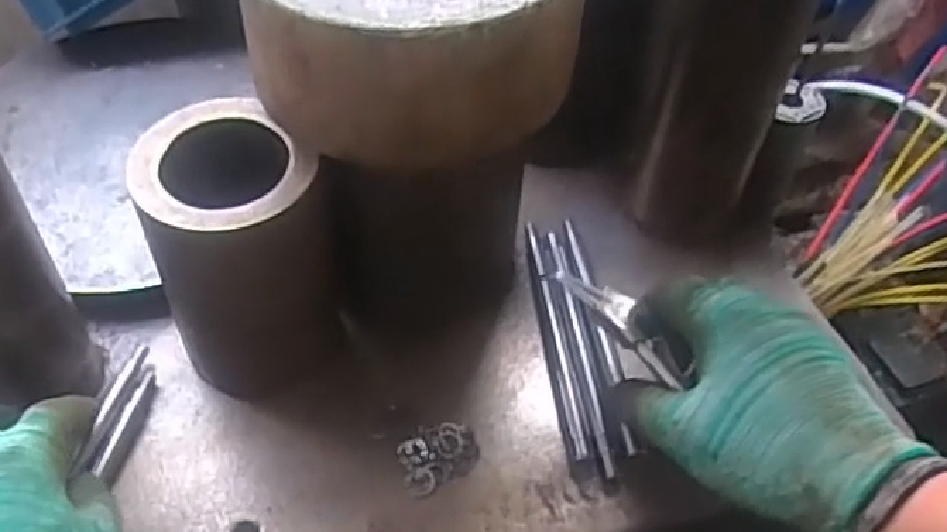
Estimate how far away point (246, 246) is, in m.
0.415
